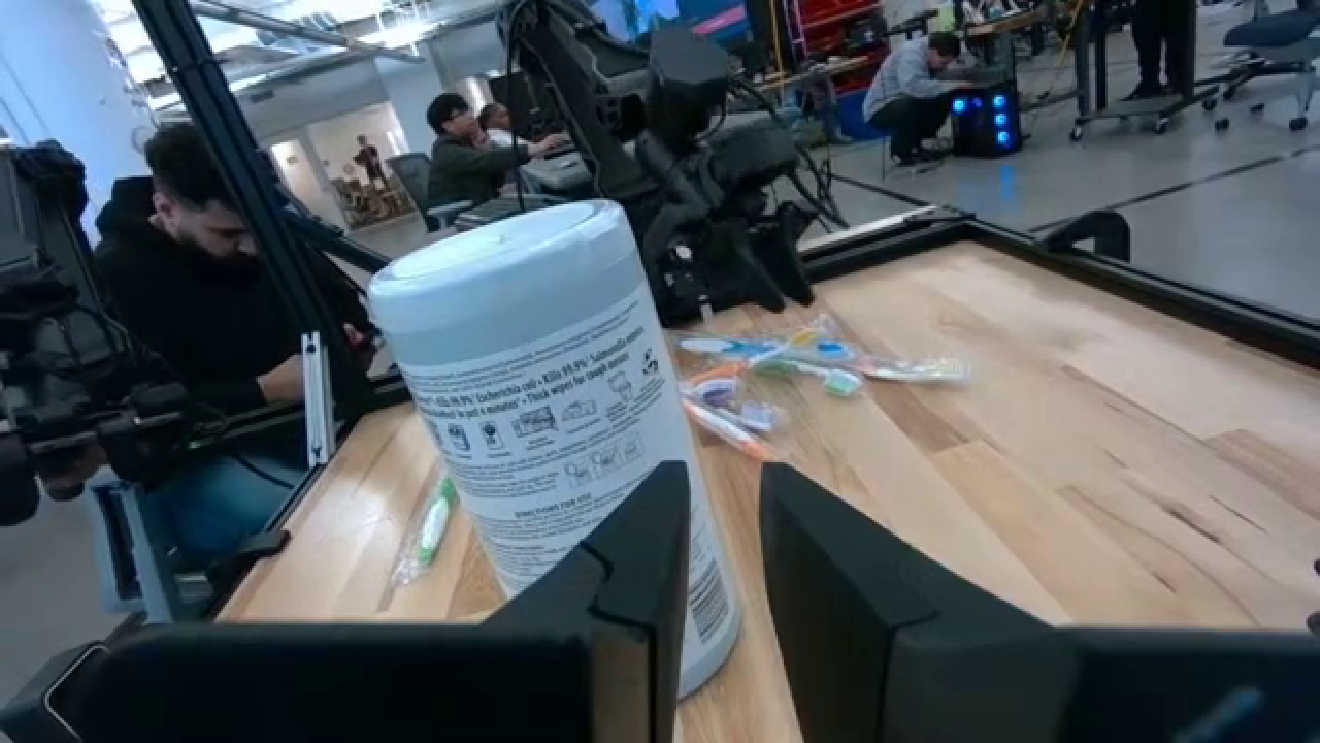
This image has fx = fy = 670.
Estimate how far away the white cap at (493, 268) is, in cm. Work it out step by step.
Physical size ≈ 9.7 cm
Edge pixels: (369, 300), (631, 234)
Size in the image = √((631 − 369)² + (300 − 234)²) = 270 px
Depth = focal length × physical size ÷ size in the image = 670 × 9.7 ÷ 270 = 24.1 cm
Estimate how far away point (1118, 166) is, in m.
3.632
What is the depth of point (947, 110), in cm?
469.9
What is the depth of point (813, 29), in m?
5.301
